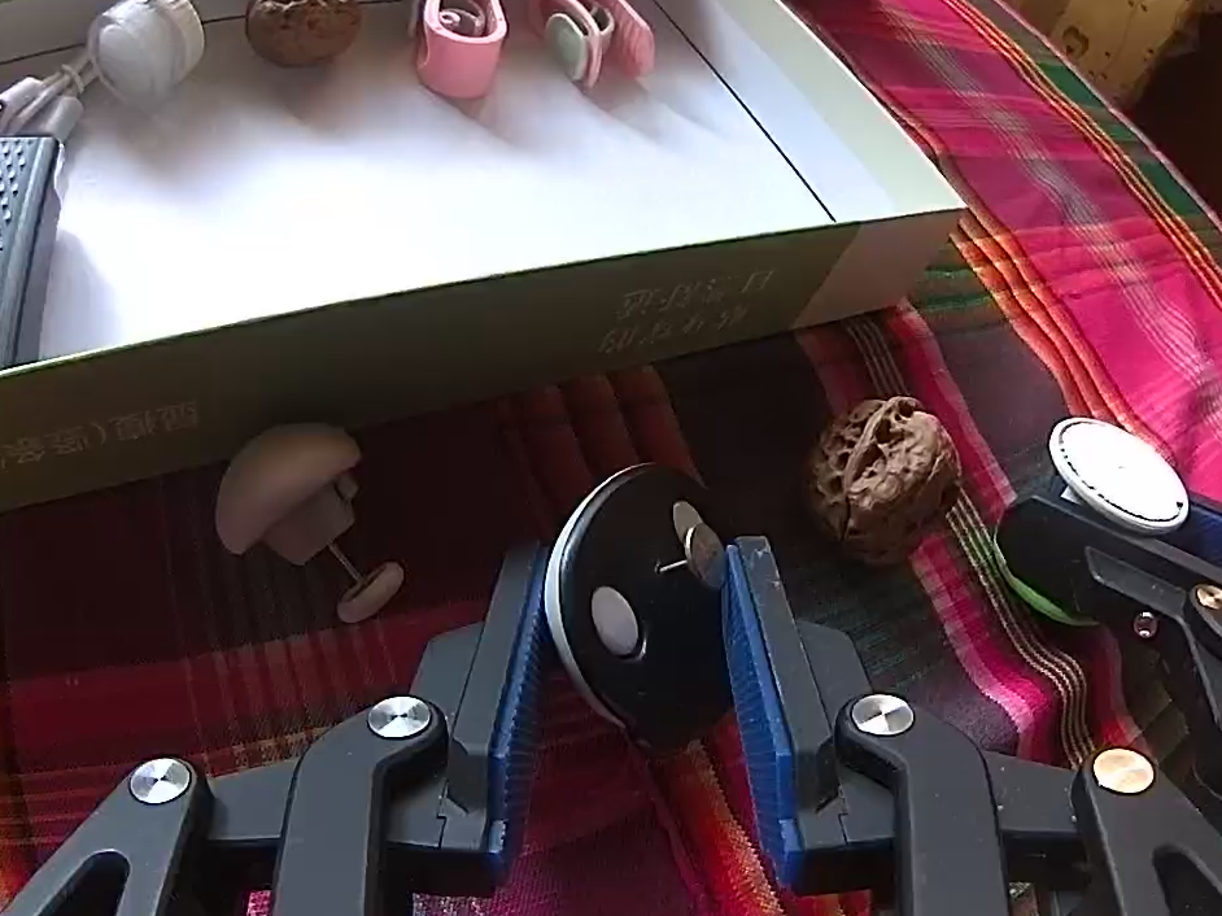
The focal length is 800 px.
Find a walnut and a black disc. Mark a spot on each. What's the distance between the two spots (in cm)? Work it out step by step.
Walnut: at (884, 472), depth: about 13.4 cm
Black disc: at (660, 689), depth: about 10.9 cm
Offset across the image: about 4.9 cm
Depth offset = 13.4 - 10.9 = 2.5 cm
Straight-line distance = sqrt(offset across the image^2 + depth offset^2) = sqrt(4.9^2 + 2.5^2) = 5.5 cm
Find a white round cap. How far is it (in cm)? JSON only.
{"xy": [1107, 466], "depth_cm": 13.8}
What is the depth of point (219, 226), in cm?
15.2
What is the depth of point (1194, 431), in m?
0.205
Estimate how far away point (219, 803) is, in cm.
6.7
